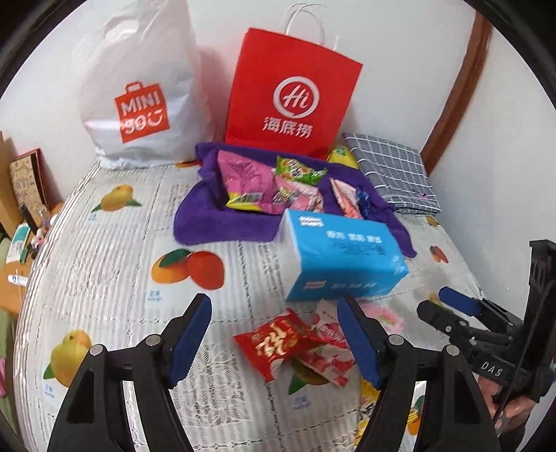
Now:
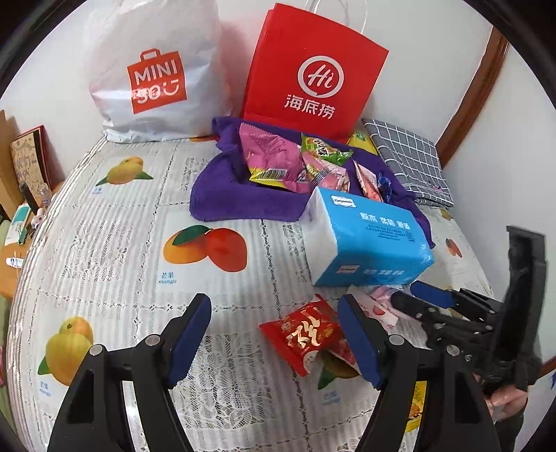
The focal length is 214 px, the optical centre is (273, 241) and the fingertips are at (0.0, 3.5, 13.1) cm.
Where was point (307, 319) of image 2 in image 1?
[275, 331]
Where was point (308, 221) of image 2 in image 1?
[280, 241]
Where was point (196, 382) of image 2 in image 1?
[179, 385]
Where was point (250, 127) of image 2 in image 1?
[228, 153]
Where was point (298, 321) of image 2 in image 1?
[266, 333]
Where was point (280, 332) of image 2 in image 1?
[250, 342]
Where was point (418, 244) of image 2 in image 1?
[390, 256]
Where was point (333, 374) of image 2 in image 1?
[304, 381]
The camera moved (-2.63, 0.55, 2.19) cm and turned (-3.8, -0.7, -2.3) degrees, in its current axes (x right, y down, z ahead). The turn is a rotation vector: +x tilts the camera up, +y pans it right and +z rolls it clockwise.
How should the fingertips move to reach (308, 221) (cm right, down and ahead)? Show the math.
Match in image 1: (280, 241)
Lens distortion: small
Without the rotation = (280, 241) rotated by (3.8, 0.7, 2.3) degrees = (283, 227)
Disparity in x = 283 − 308 = -25 px
Pixels from centre = 283 − 273 = 10 px
Depth = (focal length × move right − pixels from centre × move ahead) / disparity = (214 × (-2.63) − 10 × 2.19) / (-25) = (-562.82 − 21.9) / (-25) = -584.72 / (-25) = 23.4 cm
Right of the camera = (x − centre x) × depth / focal length = (308 − 273) × 23.4 / 214 = 3.8 cm
Down from the camera = (y − centre y) × depth / focal length = (221 − 241) × 23.4 / 214 = -2.2 cm
From the fingertips = (right, down, depth) − fingertips = (3.8, -2.2, 23.4) − (0.0, 3.5, 13.1) = (3.8, -5.7, 10.3) cm
Between the fingers? no
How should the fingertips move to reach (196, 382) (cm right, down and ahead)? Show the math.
Match in image 1: (179, 385)
Lens distortion: too large to triangulate
Estimated depth ≈ 12.5 cm
Right of the camera ≈ -5.7 cm
Down from the camera ≈ 10.4 cm
From the fingertips = (right, down, depth) − fingertips = (-5.7, 10.4, 12.5) − (0.0, 3.5, 13.1) = (-5.7, 6.9, -0.6) cm
Between the fingers? no
